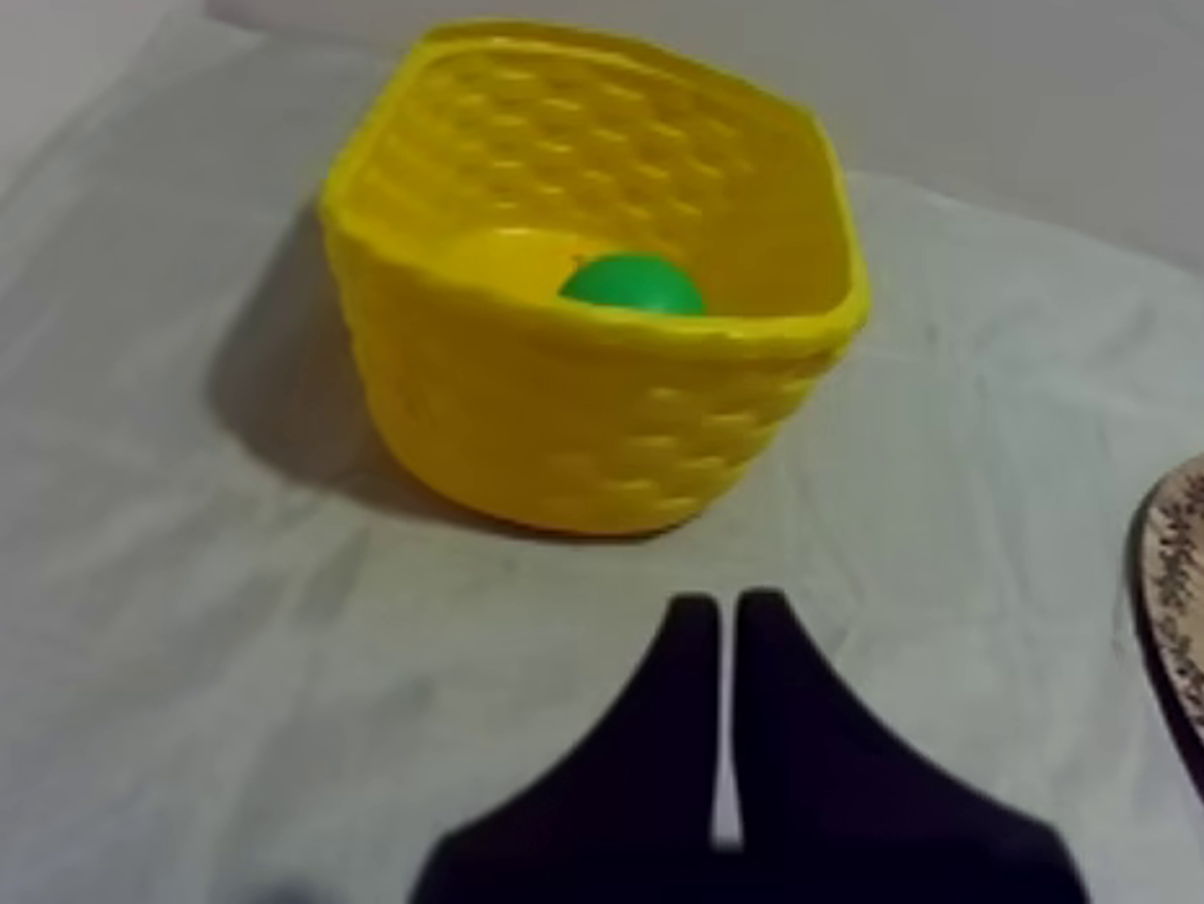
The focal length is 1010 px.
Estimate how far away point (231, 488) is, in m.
0.34
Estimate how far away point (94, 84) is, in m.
0.51
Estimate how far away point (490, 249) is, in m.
0.50
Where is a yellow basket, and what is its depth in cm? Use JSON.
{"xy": [552, 148], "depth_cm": 49.1}
